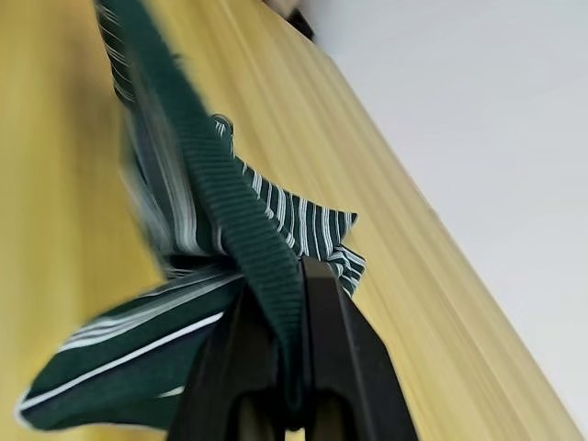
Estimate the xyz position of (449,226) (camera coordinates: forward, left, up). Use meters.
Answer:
(0.675, -0.376, 0.028)

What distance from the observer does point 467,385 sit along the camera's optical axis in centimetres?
37.1

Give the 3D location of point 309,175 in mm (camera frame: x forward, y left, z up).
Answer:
(433, -23, 98)

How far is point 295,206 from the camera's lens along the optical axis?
1.103 ft

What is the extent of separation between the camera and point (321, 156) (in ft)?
1.629

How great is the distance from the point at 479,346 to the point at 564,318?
228mm

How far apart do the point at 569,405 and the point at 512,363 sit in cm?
18.3

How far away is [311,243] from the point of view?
316mm

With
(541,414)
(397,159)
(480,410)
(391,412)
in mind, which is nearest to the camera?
(391,412)

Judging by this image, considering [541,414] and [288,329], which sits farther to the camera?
[541,414]

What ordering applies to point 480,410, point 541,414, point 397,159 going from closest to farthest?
point 480,410 → point 541,414 → point 397,159

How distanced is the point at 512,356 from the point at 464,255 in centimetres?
23.5

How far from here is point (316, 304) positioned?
65 mm

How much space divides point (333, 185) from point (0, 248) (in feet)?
1.304

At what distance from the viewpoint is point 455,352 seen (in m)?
0.400

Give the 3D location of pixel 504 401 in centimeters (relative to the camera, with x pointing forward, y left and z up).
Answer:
(40.2, -30.6, -23.8)

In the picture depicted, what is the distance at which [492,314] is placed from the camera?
1.843 ft

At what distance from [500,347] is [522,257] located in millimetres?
197

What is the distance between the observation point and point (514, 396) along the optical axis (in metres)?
0.427

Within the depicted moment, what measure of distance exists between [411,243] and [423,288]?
10.4 centimetres

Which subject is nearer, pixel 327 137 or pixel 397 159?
pixel 327 137

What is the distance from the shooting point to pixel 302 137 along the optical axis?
49.6cm
